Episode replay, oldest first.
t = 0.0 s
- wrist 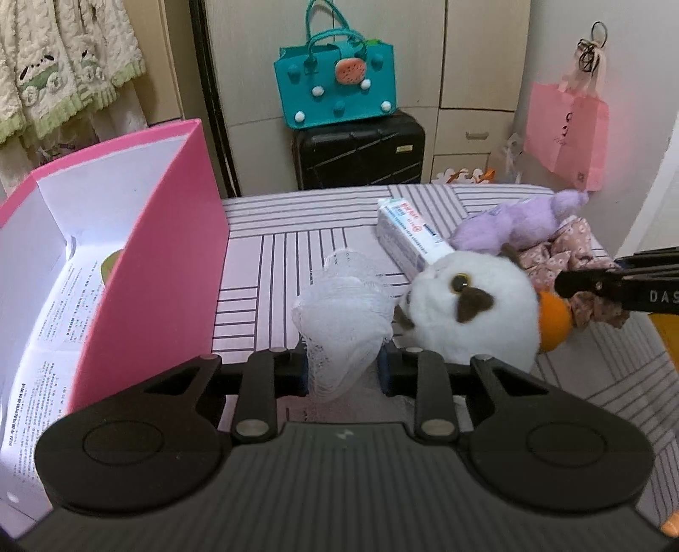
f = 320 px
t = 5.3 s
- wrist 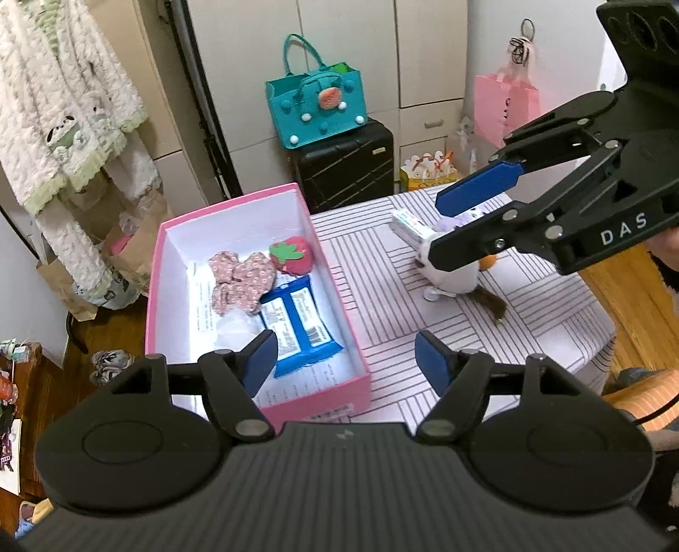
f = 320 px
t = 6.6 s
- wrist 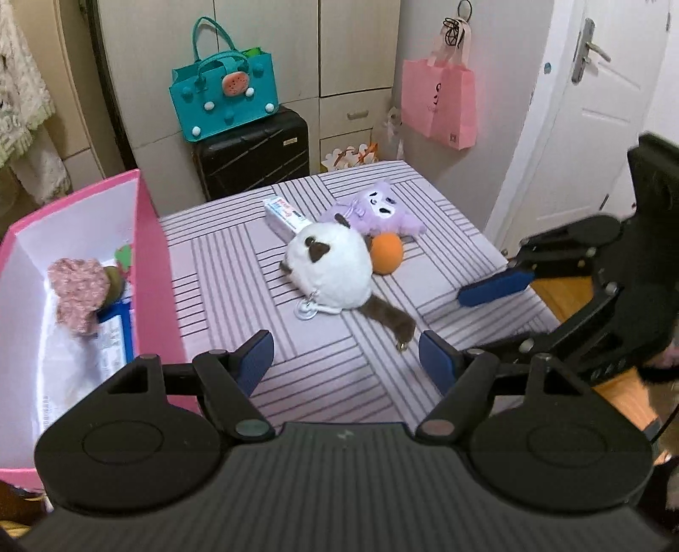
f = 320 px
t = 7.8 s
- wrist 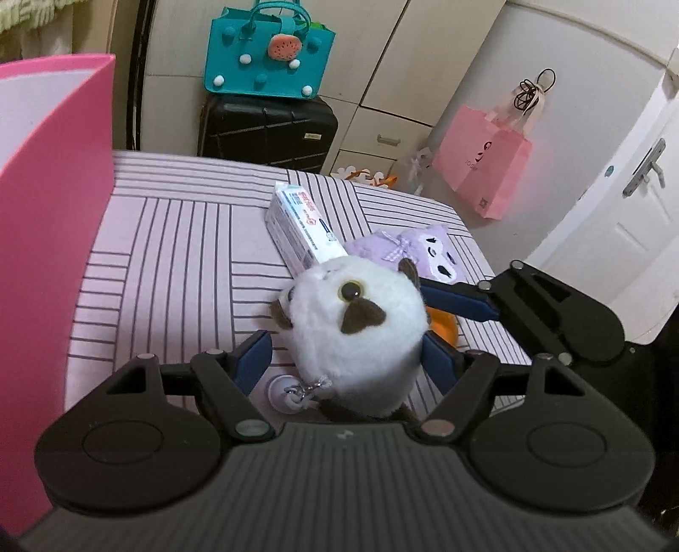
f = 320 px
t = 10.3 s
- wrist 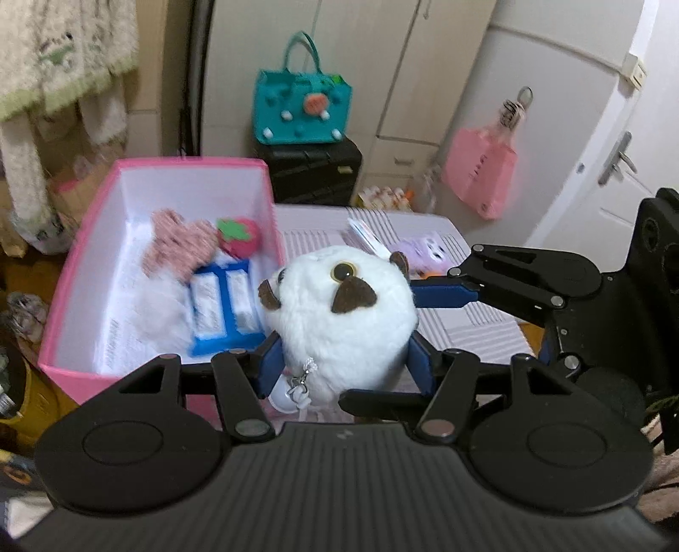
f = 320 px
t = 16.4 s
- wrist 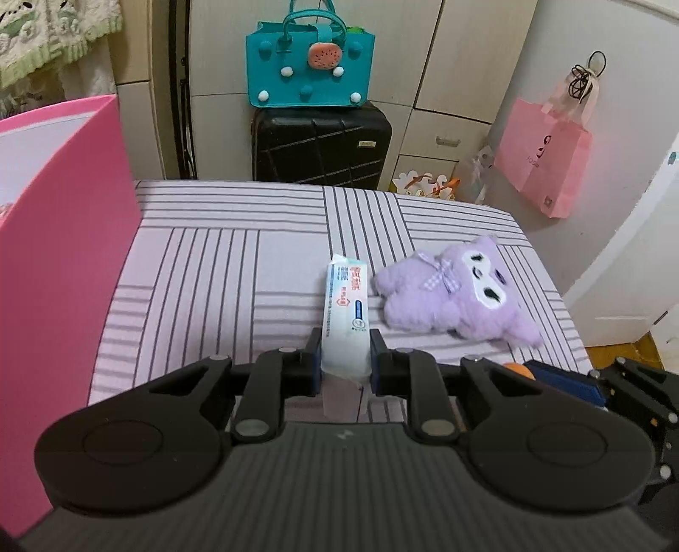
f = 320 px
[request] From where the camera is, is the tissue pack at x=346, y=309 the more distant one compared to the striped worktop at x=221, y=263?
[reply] no
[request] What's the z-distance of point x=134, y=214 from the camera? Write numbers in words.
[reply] twenty-one centimetres
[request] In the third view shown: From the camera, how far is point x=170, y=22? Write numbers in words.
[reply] sixty-two centimetres
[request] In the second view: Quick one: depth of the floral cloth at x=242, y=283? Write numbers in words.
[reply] thirty-eight centimetres
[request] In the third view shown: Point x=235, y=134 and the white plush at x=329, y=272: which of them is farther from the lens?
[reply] point x=235, y=134
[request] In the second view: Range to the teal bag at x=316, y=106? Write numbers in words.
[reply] eighty-nine centimetres
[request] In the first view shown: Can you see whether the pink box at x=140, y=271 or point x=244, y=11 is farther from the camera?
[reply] point x=244, y=11
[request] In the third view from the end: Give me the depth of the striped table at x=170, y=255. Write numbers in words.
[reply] nineteen centimetres
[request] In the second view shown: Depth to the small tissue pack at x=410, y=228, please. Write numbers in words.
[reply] forty-five centimetres
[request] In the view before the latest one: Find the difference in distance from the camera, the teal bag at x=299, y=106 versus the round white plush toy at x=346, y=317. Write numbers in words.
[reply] seventy-four centimetres
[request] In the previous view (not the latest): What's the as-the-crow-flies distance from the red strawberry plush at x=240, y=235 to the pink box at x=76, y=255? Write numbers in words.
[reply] twenty-one centimetres
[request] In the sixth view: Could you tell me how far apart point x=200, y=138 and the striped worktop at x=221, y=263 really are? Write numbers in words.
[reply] eighty-four centimetres
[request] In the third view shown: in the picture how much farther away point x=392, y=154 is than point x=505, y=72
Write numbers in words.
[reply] fifty-eight centimetres
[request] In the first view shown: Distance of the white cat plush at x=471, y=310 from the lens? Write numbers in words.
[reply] fourteen centimetres
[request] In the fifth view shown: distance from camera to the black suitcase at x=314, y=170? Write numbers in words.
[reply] one hundred centimetres
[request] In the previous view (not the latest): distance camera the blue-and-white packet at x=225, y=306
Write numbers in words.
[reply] thirty-three centimetres
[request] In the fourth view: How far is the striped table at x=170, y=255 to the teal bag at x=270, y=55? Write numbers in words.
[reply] sixty-two centimetres
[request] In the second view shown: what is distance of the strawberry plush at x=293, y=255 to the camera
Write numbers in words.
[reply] forty-three centimetres
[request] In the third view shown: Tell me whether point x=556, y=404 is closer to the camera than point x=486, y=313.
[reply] yes
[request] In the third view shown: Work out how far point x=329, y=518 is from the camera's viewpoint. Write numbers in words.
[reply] three centimetres
